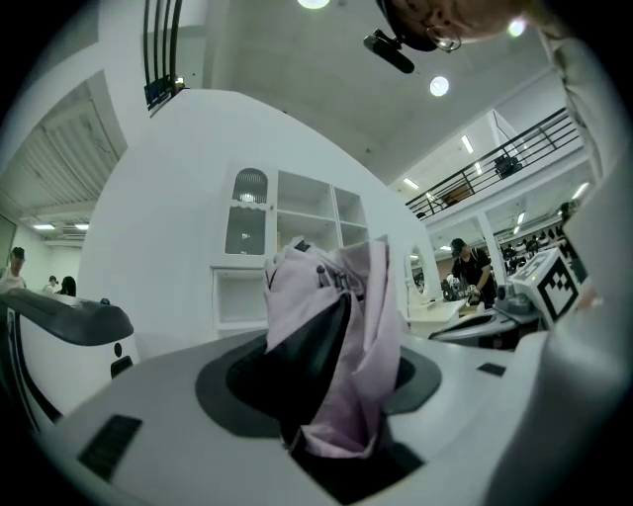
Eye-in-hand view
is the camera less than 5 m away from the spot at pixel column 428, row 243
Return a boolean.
True
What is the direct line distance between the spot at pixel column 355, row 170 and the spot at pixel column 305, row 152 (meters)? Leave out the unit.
0.67
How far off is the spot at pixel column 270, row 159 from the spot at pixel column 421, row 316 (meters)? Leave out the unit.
2.04
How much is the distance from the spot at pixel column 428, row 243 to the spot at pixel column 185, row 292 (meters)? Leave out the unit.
2.84
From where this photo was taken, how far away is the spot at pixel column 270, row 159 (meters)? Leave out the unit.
1.13
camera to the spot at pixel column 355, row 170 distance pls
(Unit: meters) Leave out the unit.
1.65
